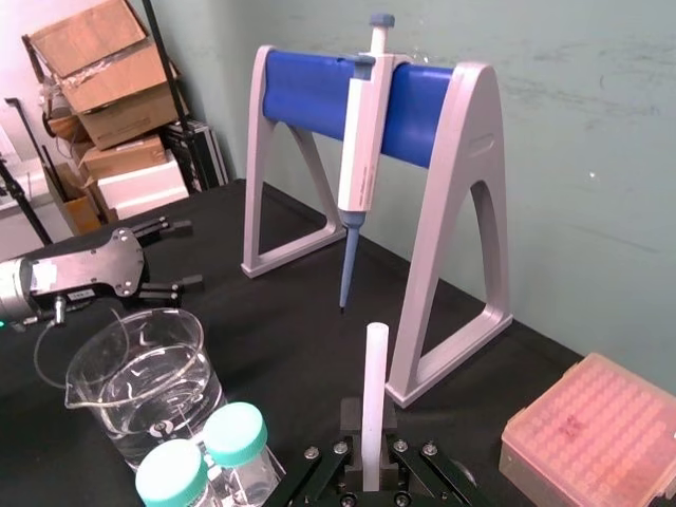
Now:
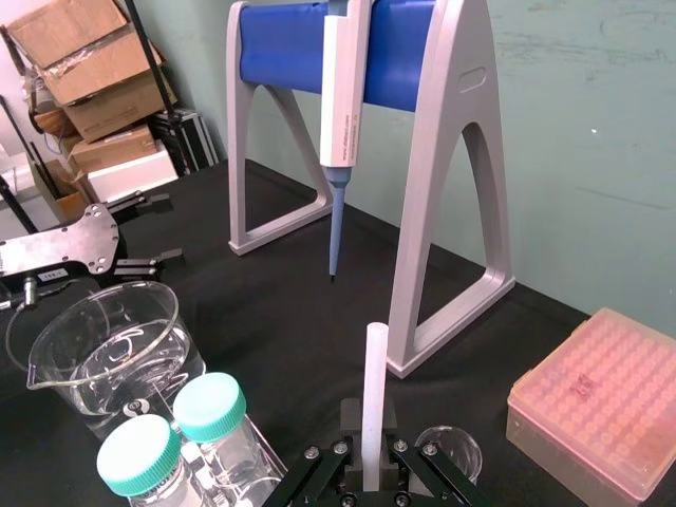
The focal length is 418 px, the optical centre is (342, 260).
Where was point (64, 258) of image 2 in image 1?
[93, 279]
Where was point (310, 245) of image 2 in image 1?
[319, 272]
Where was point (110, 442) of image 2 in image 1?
[146, 465]
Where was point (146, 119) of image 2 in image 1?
[157, 130]
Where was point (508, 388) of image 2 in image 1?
[503, 424]
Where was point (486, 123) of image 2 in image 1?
[491, 181]
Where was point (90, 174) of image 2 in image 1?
[100, 181]
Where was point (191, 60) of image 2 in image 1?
[206, 76]
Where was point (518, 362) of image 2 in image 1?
[512, 398]
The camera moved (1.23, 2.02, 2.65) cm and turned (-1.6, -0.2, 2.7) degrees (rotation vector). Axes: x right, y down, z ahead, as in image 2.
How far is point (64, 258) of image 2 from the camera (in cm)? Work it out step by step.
Same point in image 1: (93, 279)
Lens distortion: small
Without the rotation = (93, 279) rotated by (1.6, 0.2, -2.7) degrees = (96, 279)
Disparity in x = 96 − 64 = 32 px
Pixels from centre = 96 − 342 = -246 px
Depth = (focal length × move right − pixels from centre × move ahead) / disparity = (418 × 1.23 − (-246) × 2.65) / 32 = (514.14 − (-651.9)) / 32 = 1166.04 / 32 = 36.4 cm
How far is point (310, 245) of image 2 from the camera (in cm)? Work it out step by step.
Same point in image 1: (319, 272)
Lens distortion: small
Without the rotation = (319, 272) rotated by (1.6, 0.2, -2.7) degrees = (321, 261)
Disparity in y = 261 − 245 = 16 px
Pixels from centre = 261 − 260 = 1 px
Depth = (focal length × move down − pixels from centre × move ahead) / disparity = (418 × 2.02 − 1 × 2.65) / 16 = (844.36 − 2.65) / 16 = 841.71 / 16 = 52.6 cm
